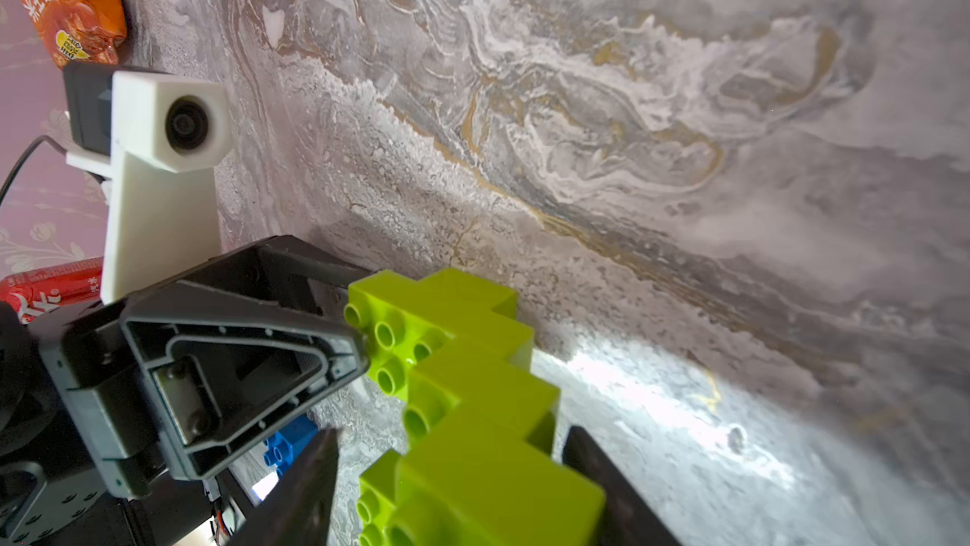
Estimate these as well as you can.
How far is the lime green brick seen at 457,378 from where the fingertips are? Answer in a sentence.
The gap from the gripper tips to the lime green brick seen at 457,378 is around 17 millimeters.
